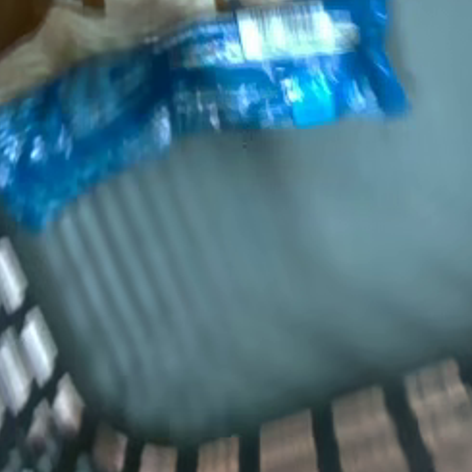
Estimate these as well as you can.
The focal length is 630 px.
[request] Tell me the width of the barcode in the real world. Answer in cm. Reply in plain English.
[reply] From the image, the width of the barcode is estimated at 2.2 cm.
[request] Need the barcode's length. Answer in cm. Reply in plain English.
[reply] End to end, the barcode spans about 4.1 cm.
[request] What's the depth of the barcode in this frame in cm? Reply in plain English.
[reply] In camera coordinates, the barcode has a depth of 26.8 cm.
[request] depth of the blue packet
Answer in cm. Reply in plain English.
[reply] The estimated depth of the blue packet from the camera is 27.3 cm.
